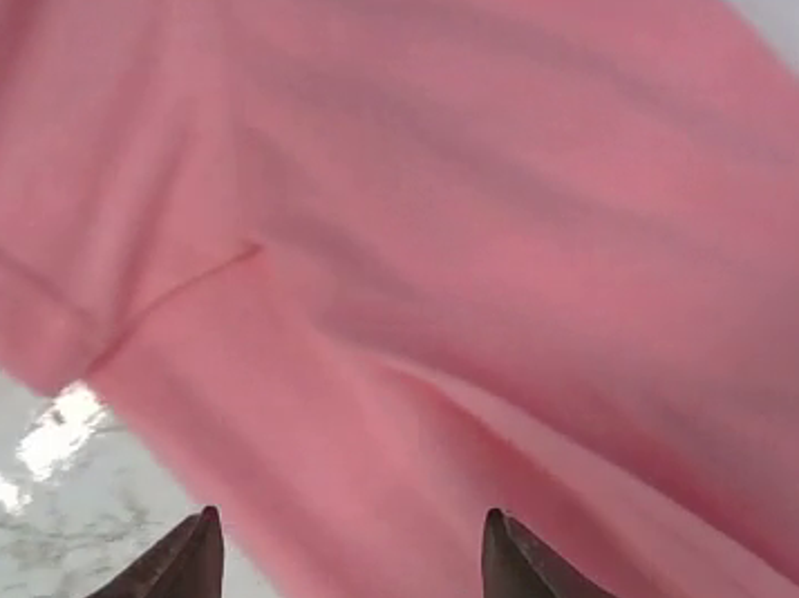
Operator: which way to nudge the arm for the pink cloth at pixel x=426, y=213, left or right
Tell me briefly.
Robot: That's right.
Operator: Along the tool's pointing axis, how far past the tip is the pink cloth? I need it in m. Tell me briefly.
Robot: Approx. 0.112 metres.
